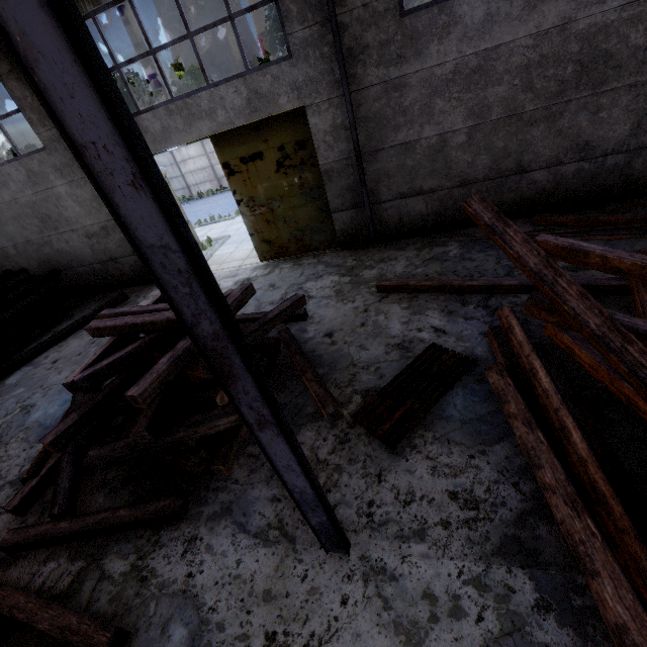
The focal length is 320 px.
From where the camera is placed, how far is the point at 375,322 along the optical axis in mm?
6617

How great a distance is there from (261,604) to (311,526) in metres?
1.04

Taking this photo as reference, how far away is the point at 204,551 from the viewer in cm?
387

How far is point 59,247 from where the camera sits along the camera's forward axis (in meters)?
11.9

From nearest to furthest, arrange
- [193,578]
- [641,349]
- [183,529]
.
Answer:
[641,349]
[193,578]
[183,529]

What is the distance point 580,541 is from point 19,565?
21.5 feet

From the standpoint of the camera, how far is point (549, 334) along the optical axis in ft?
15.0

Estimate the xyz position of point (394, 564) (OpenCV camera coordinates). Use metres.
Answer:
(0.72, 2.45, 3.28)

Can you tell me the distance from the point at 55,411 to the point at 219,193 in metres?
22.6

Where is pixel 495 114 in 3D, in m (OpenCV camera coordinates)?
(3.93, -4.76, 7.38)

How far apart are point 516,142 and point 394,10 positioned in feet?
12.7

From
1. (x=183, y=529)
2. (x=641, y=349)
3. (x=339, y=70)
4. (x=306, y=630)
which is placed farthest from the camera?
(x=339, y=70)

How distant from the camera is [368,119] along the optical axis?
7.86 m

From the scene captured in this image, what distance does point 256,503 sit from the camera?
4.18 m

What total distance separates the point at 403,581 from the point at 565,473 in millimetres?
1848

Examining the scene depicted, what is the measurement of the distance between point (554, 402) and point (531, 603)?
2.00m

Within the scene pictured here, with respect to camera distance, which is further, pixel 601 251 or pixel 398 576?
pixel 601 251

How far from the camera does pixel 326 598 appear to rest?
320 cm

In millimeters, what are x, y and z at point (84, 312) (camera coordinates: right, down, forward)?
(-8557, -380, 11578)

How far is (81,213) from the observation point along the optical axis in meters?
10.9

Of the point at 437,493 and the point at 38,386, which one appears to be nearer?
the point at 437,493

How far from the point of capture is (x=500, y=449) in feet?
12.9
